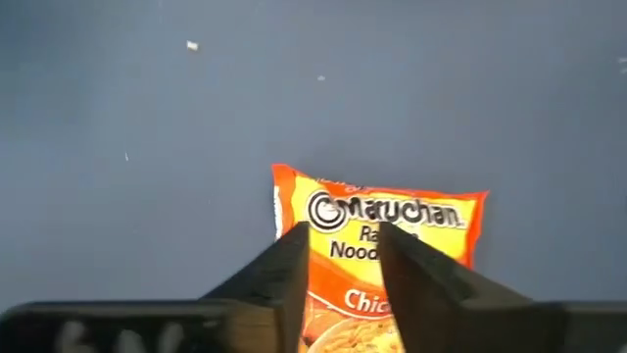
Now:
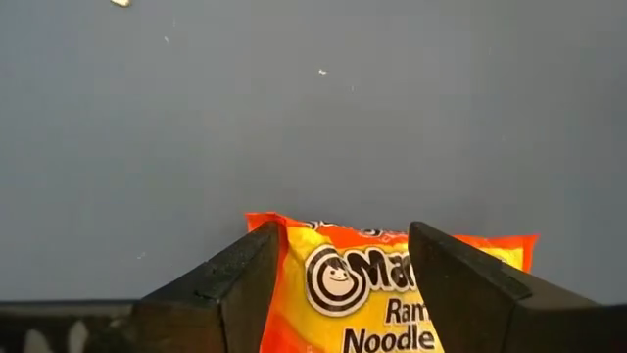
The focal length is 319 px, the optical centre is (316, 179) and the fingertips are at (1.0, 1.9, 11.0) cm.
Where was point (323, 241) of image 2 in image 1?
[321, 187]
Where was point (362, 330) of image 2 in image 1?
[343, 243]
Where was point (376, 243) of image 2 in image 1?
[357, 193]
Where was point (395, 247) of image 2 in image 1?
[370, 195]
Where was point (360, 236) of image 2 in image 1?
[346, 190]
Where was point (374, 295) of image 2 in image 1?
[352, 222]
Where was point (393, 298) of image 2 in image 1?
[365, 225]
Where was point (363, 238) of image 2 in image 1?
[349, 191]
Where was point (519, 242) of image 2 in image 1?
[474, 196]
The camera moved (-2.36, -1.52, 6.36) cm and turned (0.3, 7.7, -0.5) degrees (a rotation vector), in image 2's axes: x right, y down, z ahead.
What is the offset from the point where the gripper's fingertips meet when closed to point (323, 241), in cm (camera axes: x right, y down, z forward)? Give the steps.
Match in image 1: (321, 187)
Lens distortion: small
With the camera's turn undone = (321, 187) rotated by (-0.3, -7.7, 0.5) degrees = (278, 189)
Shift in y = 189 - 241 = -52 px
Pixels from centre = 189 - 179 = 10 px
Depth = (focal length * move down - pixels from centre * move ahead) / shift = (319 * (-1.52) - 10 * 6.36) / (-52) = (-484.88 - 63.6) / (-52) = -548.48 / (-52) = 10.5 cm
Right of the camera = (x - centre x) * depth / focal length = (323 - 316) * 10.5 / 319 = 0.2 cm
Down from the camera = (y - centre y) * depth / focal length = (241 - 179) * 10.5 / 319 = 2.0 cm
Offset = (right, down, depth) - fingertips = (0.2, 2.0, 10.5) - (1.0, 1.9, 11.0) = (-0.8, 0.1, -0.5) cm
Between the fingers? yes
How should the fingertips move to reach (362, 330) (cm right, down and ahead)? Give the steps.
Match in image 1: (343, 243)
Lens distortion: small
With the camera's turn undone = (343, 243) rotated by (-0.3, -7.7, 0.5) degrees = (299, 245)
Shift in y = 245 - 330 = -85 px
Pixels from centre = 245 - 179 = 66 px
Depth = (focal length * move down - pixels from centre * move ahead) / shift = (319 * (-1.52) - 66 * 6.36) / (-85) = (-484.88 - 419.76) / (-85) = -904.64 / (-85) = 10.6 cm
Right of the camera = (x - centre x) * depth / focal length = (362 - 316) * 10.6 / 319 = 1.5 cm
Down from the camera = (y - centre y) * depth / focal length = (330 - 179) * 10.6 / 319 = 5.0 cm
Offset = (right, down, depth) - fingertips = (1.5, 5.0, 10.6) - (1.0, 1.9, 11.0) = (0.5, 3.1, -0.4) cm
Between the fingers? no
